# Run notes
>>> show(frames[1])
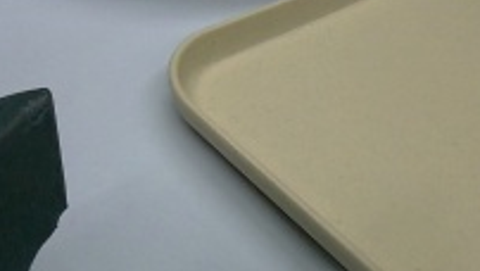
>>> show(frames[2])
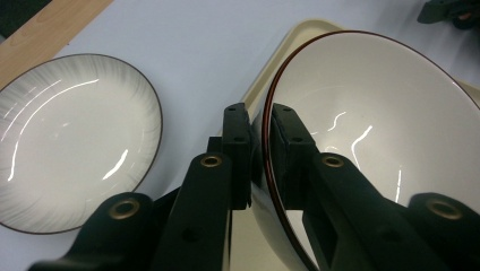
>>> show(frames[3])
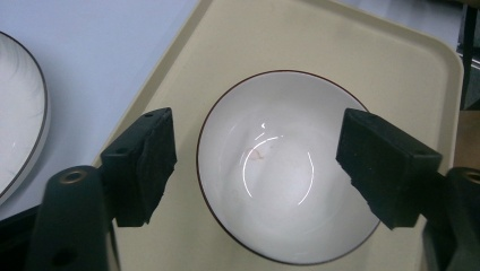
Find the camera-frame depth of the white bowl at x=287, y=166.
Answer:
0.207 m
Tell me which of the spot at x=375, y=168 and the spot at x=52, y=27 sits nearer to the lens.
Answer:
the spot at x=375, y=168
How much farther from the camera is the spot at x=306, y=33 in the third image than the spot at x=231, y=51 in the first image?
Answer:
0.046 m
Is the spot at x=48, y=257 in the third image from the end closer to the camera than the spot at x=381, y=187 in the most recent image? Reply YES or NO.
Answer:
NO
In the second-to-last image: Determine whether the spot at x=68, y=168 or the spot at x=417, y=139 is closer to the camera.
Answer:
the spot at x=417, y=139
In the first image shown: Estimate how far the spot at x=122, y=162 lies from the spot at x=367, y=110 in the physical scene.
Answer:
0.093 m
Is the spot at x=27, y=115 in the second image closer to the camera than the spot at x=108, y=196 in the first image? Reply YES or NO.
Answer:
NO
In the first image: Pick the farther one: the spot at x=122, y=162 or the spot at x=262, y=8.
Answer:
the spot at x=262, y=8
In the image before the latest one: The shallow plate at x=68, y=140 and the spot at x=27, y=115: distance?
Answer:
0.049 m
